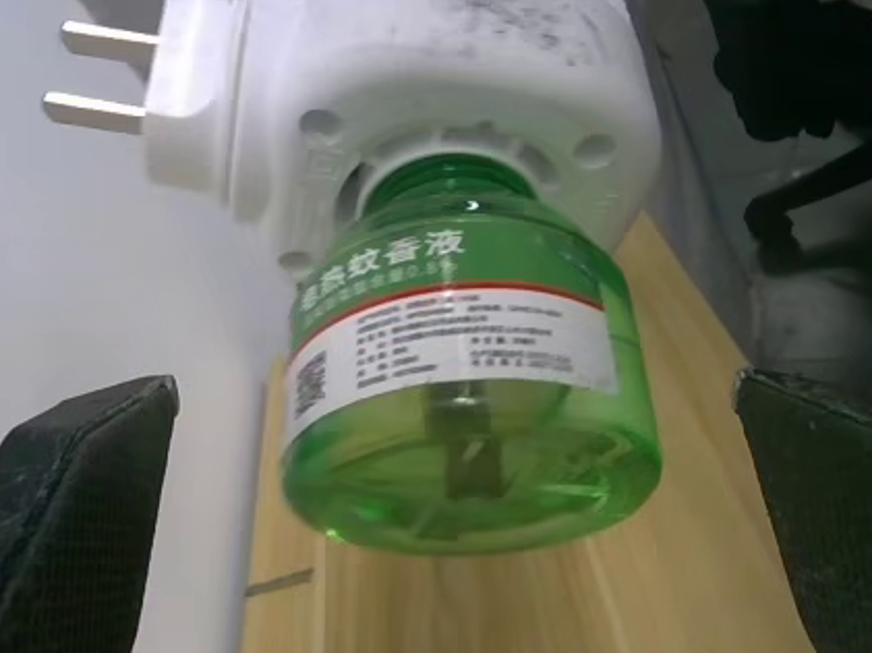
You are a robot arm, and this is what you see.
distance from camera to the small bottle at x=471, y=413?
8.1 cm
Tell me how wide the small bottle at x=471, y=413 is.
3.9 cm
